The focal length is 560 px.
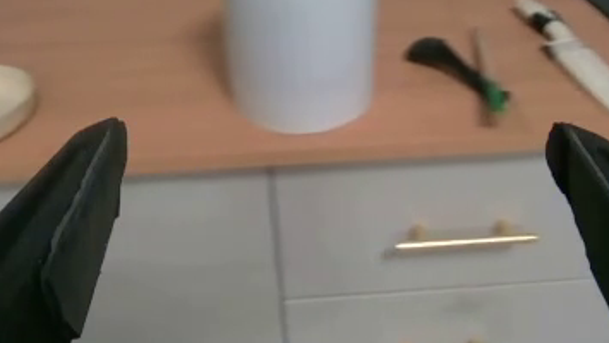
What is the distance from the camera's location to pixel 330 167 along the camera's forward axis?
0.518 m

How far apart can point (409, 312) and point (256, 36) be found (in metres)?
0.387

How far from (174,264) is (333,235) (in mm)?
171

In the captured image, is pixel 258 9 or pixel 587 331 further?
pixel 587 331

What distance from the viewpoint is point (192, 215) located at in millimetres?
550

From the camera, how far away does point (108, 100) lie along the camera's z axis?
1.860ft

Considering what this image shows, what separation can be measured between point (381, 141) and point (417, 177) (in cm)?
6.2

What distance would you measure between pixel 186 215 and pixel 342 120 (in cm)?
17.8

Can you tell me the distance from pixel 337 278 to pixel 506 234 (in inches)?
7.32

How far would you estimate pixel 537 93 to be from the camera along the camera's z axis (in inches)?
21.79

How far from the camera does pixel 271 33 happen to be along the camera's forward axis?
1.464 feet

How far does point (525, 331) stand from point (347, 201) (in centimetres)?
33.8

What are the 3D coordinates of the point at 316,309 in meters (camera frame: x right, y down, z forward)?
(0.015, 0.159, 0.657)

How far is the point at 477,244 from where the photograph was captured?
59.0 centimetres

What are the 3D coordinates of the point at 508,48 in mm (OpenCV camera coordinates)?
(227, -136, 621)

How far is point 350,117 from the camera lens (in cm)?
51.5

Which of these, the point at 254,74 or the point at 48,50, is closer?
the point at 254,74

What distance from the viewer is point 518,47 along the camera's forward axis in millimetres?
624

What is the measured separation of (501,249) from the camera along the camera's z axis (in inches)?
24.27

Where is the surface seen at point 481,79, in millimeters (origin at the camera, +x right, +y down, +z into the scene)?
(173, -90, 549)
